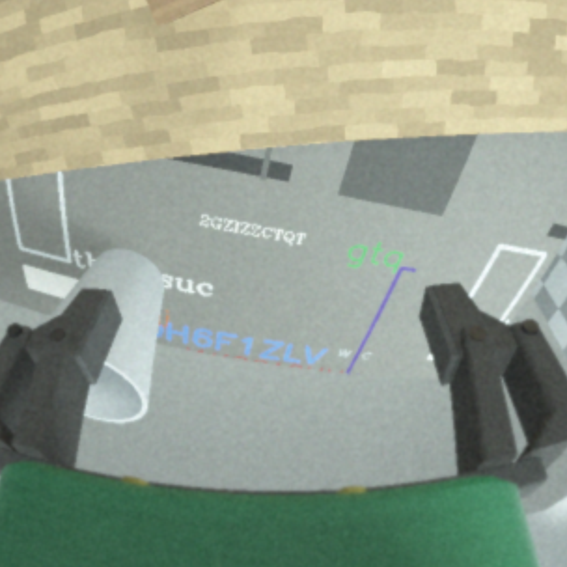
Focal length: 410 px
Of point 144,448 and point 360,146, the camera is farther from point 144,448.
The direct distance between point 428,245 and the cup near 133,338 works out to 8.3 inches.
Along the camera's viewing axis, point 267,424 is 78.5 inches out.
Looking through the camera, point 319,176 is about 9.8 inches away.
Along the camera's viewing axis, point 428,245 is 11.2 inches out.
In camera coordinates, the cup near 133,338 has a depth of 9.5 inches.
